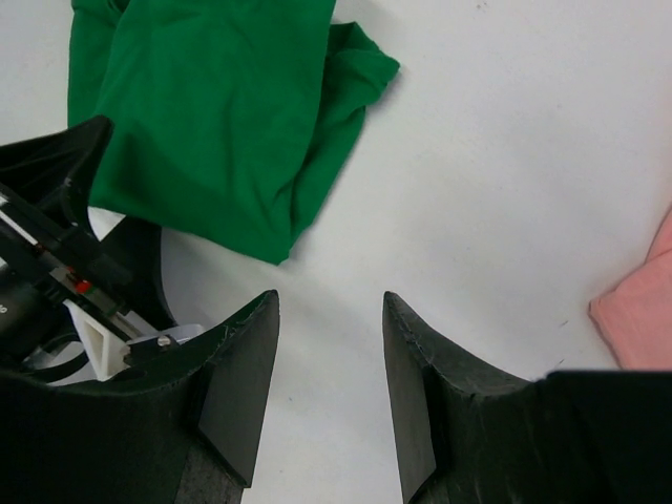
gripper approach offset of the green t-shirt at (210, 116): 7.5 inches
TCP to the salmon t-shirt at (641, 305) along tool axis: 4.3 inches
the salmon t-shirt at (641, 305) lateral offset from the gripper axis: right by 10.1 inches
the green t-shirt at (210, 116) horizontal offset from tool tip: left by 3.8 inches
